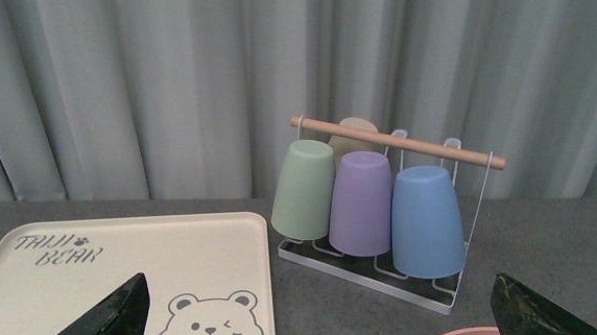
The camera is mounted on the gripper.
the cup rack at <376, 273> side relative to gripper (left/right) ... Right
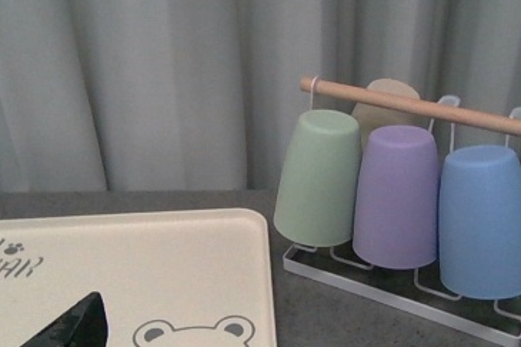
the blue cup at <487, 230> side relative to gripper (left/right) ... Right
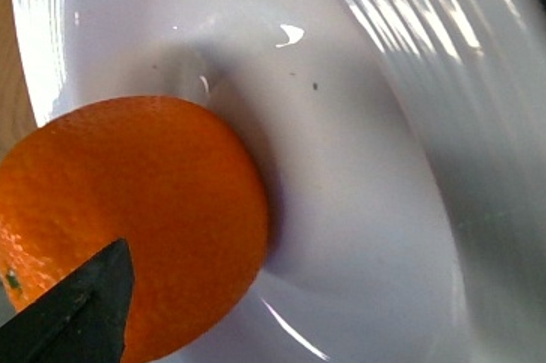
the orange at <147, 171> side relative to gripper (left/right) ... Left
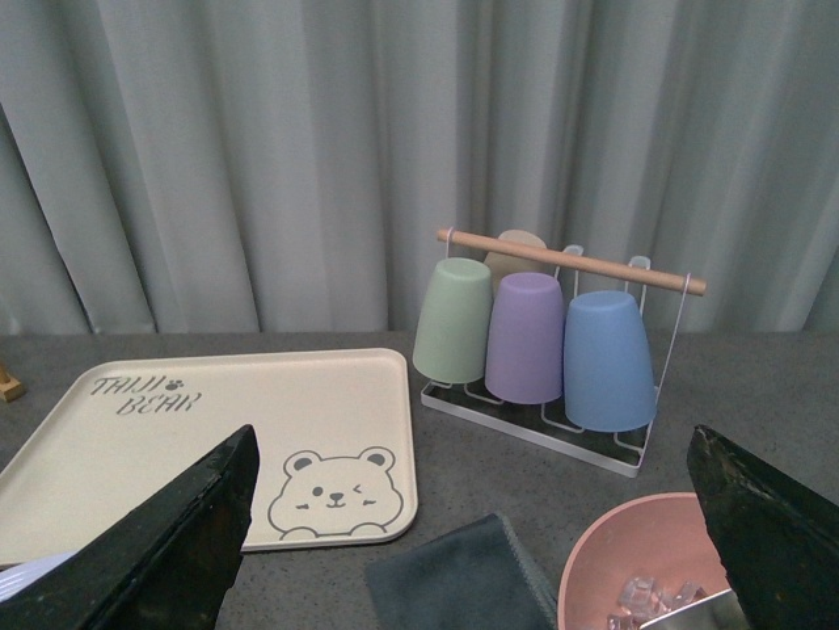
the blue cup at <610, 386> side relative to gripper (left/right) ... Right
